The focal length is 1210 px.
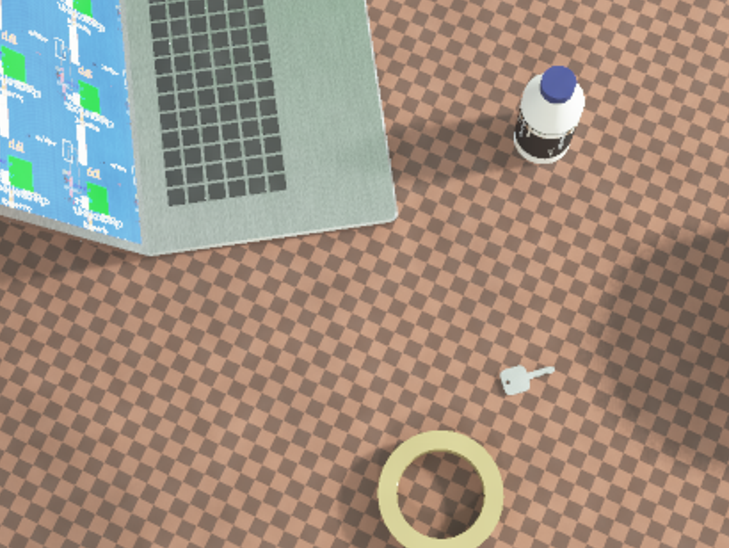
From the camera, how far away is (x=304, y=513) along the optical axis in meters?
1.07

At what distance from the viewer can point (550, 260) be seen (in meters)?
1.11

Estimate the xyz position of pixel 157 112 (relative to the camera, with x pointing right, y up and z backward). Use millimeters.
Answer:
(-197, 153, -1151)

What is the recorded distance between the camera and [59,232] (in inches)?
39.91

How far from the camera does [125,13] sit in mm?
1176

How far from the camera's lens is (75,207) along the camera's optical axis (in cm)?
103.7

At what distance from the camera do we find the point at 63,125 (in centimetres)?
104.7

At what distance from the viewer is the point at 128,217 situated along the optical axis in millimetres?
1103

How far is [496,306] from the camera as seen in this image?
1.11m

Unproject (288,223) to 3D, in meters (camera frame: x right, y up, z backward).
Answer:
(-0.070, 0.047, -1.120)

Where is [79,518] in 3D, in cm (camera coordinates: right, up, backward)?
(-25.1, -21.5, -107.5)

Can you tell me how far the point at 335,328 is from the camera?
1.11m
